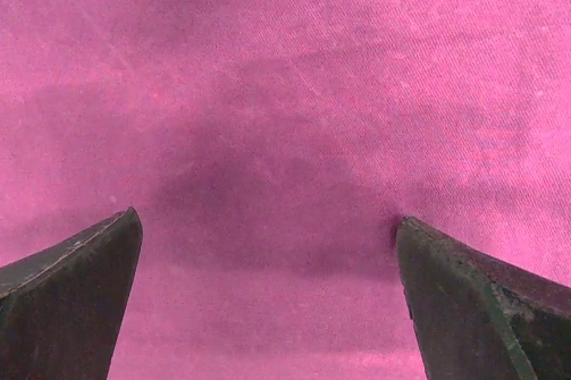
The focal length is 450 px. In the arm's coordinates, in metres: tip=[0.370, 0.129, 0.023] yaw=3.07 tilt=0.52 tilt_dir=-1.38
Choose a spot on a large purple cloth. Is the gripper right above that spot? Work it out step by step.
Large purple cloth: at (280, 74)
Spot straight below the gripper: (269, 212)
Error right in the image ≈ 0.005 m
Error up in the image ≈ 0.048 m
Image right, in the arm's axes = (cos(yaw), sin(yaw)) = (cos(3.07), sin(3.07)) = (-0.997, 0.072)
Image up, in the arm's axes = (-sin(yaw), cos(yaw)) = (-0.072, -0.997)
Move = error right × image right + error up × image up = 0.005 × (-0.997, 0.072) + 0.048 × (-0.072, -0.997) = (-0.008, -0.047) m
Goal = tip + move = (0.370, 0.129) + (-0.008, -0.047) = (0.362, 0.082) m
Length of the move = √((-0.008)² + (-0.047)²) = 0.048 m
Lined up (within 0.02 m)? 0.048 ≥ 0.02, so no
